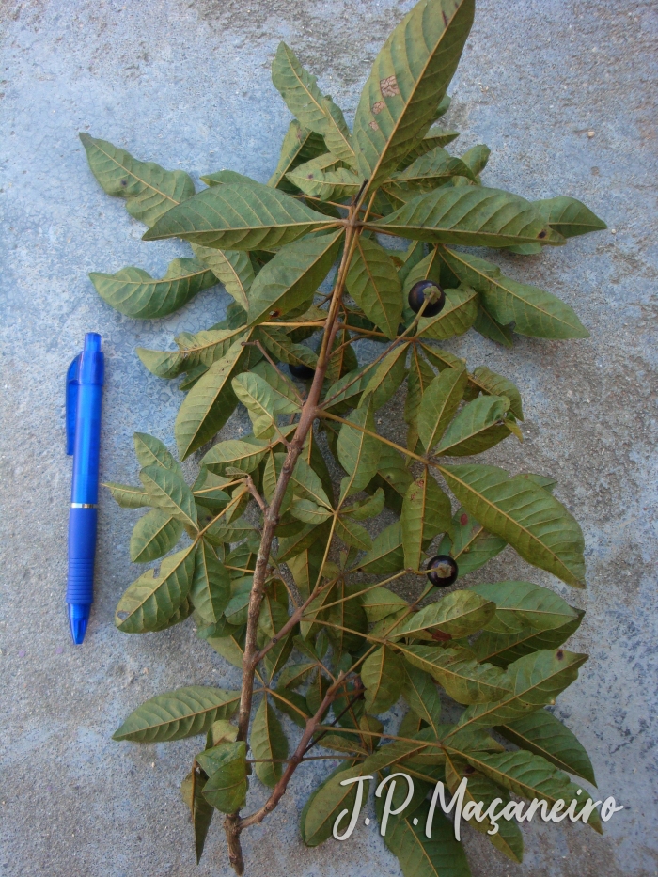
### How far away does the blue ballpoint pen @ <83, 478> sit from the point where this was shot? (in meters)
about 0.411 meters

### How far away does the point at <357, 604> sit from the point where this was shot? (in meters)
about 0.385 meters

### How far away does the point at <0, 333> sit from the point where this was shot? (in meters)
about 0.427 meters

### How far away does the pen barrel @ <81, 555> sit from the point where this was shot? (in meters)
about 0.406 meters

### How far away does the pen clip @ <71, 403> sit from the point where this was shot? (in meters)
about 0.420 meters

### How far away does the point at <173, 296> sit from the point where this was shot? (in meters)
about 0.419 meters

